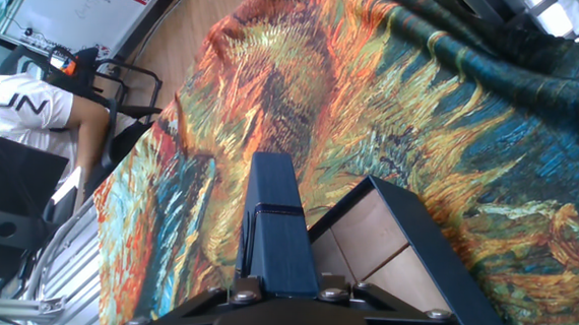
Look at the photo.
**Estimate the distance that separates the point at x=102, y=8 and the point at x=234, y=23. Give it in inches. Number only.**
102.4

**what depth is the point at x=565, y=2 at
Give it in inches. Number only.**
14.1

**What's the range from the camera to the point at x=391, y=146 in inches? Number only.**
17.7

